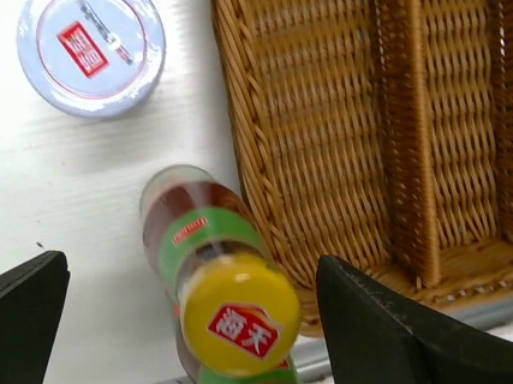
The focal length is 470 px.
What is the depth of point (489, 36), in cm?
31.1
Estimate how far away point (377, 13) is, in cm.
28.8
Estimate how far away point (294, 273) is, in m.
0.32
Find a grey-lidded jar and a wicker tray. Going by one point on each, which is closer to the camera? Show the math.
Grey-lidded jar: at (90, 33), depth ~ 19.4 cm
Wicker tray: at (403, 141), depth ~ 28.7 cm
Compare the depths: 19.4 < 28.7
Closer: grey-lidded jar
